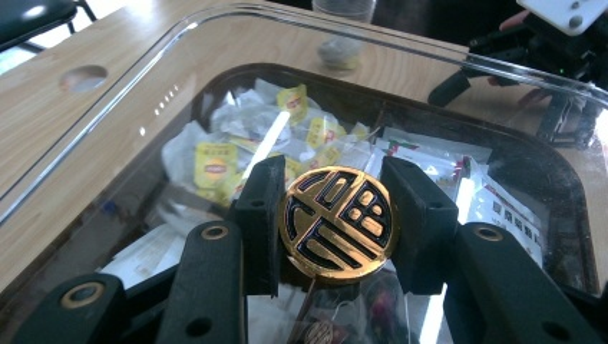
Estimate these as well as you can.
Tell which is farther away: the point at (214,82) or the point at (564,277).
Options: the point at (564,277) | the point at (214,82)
the point at (214,82)
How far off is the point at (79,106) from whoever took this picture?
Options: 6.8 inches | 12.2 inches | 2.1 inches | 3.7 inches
12.2 inches
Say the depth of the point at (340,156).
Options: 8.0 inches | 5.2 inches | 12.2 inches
8.0 inches
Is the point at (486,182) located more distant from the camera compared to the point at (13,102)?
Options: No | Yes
No
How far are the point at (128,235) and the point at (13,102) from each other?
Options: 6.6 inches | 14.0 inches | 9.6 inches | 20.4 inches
9.6 inches
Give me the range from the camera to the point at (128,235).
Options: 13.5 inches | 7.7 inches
7.7 inches
